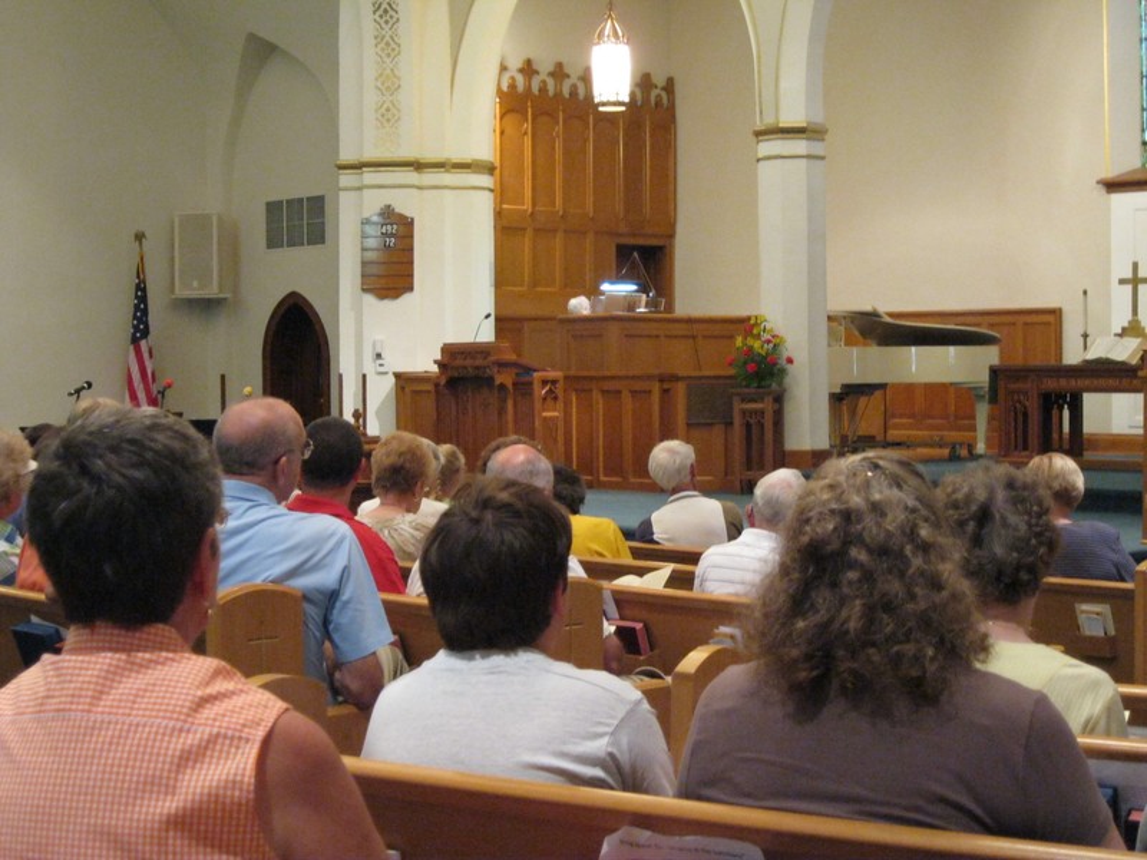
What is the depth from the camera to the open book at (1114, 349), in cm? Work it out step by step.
Edge pixels: (1083, 360), (1146, 342)
Physical size across the view ≈ 42.6 cm
Size in the image = √((1146 − 1083)² + (360 − 342)²) = 66 px
Focal length ≈ 1540 px
Distance = focal length × physical size ÷ size in the image = 1540 × 42.6 ÷ 66 = 994.0 cm
